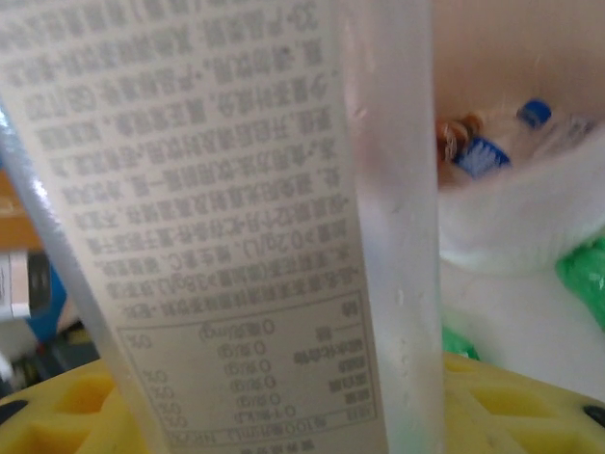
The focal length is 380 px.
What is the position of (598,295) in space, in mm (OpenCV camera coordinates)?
(262, 61, 333)

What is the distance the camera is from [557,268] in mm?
368

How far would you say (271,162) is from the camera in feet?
0.153

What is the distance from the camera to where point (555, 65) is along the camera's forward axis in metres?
0.345

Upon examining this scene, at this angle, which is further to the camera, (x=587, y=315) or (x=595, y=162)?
(x=587, y=315)

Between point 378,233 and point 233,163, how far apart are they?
0.021 metres

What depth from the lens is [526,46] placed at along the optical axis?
34.5 centimetres

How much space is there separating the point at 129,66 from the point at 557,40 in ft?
1.294

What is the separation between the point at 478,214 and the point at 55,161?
0.562ft

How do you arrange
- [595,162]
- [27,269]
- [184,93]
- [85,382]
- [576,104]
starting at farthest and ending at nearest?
[576,104] → [27,269] → [595,162] → [85,382] → [184,93]

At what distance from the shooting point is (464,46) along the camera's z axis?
363mm

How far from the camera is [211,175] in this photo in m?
0.047

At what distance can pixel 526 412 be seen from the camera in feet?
0.208

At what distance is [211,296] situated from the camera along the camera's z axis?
50 millimetres

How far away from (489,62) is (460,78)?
0.031 m

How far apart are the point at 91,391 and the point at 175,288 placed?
3.4 cm

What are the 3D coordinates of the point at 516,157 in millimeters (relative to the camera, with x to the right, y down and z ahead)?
(225, -73, 396)

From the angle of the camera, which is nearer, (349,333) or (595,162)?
(349,333)

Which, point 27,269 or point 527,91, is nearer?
point 27,269

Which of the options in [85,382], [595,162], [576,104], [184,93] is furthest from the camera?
[576,104]

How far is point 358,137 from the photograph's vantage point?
49 millimetres

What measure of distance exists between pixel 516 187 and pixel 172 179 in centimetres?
16.4

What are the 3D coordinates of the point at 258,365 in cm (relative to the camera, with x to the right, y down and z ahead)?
(-0.6, 1.9, 5.3)
